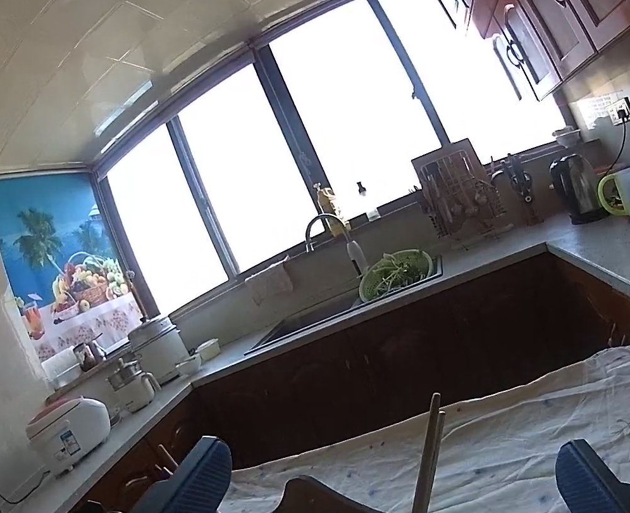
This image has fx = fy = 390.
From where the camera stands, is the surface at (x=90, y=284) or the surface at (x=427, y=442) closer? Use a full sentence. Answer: For the surface at (x=90, y=284) versus the surface at (x=427, y=442), closer to the camera is the surface at (x=427, y=442).
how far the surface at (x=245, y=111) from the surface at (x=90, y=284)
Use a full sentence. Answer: The 3D distance between the surface at (x=245, y=111) and the surface at (x=90, y=284) comes to 1.31 metres.
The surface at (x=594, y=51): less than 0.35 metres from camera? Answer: No.
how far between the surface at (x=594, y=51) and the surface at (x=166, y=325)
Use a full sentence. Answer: The surface at (x=594, y=51) and the surface at (x=166, y=325) sit about 2.03 metres from each other.
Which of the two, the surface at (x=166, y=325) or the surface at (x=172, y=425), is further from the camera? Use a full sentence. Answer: Between the surface at (x=166, y=325) and the surface at (x=172, y=425), the one lying at greater depth is the surface at (x=166, y=325).
